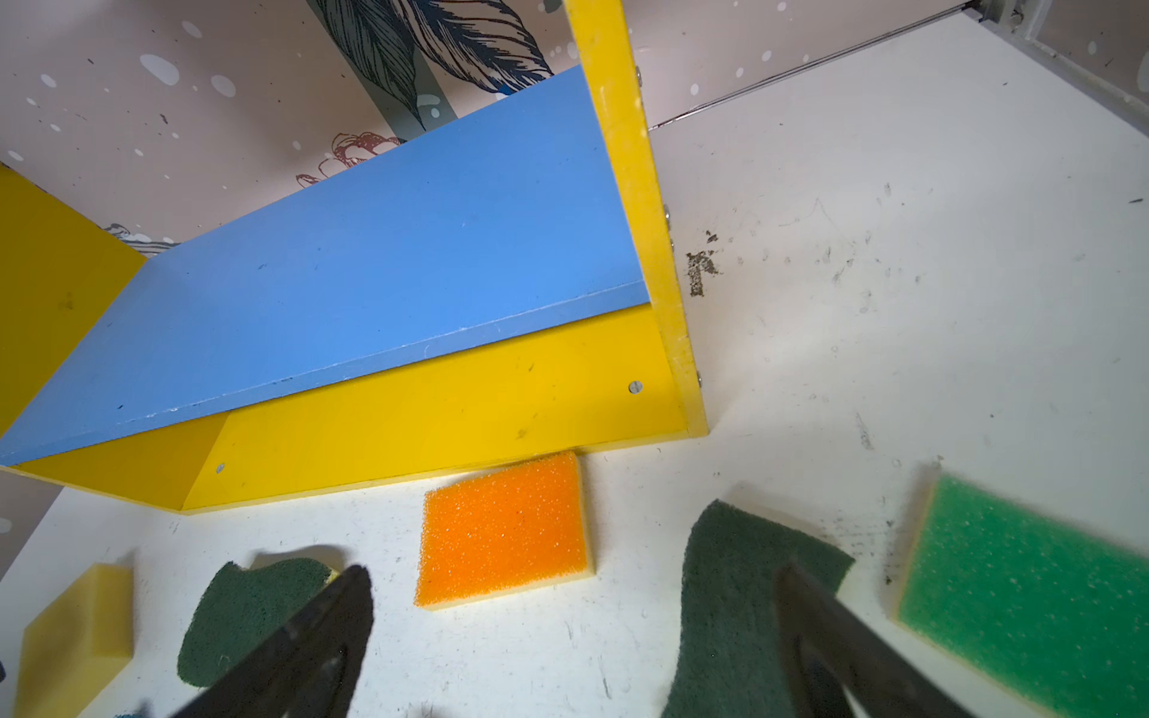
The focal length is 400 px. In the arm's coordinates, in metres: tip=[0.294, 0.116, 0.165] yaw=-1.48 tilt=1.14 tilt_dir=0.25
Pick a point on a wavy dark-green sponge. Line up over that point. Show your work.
Wavy dark-green sponge: at (746, 590)
Where the gripper would land: (674, 641)
Offset right in the picture ~ 0.040 m
Offset up in the picture ~ 0.017 m
Picture right, in the arm's axes = (cos(yaw), sin(yaw)) = (cos(-1.48), sin(-1.48)) = (0.091, -0.996)
Picture up, in the arm's axes = (-sin(yaw), cos(yaw)) = (0.996, 0.091)
Move = offset right * picture right + offset up * picture up = 0.040 * (0.091, -0.996) + 0.017 * (0.996, 0.091) = (0.021, -0.038) m
Goal = tip + move = (0.294, 0.116) + (0.021, -0.038) = (0.315, 0.078) m
Length of the move = sqrt(0.021**2 + (-0.038)**2) = 0.043 m
Already lined up (within 0.02 m)? 0.043 >= 0.02, so no
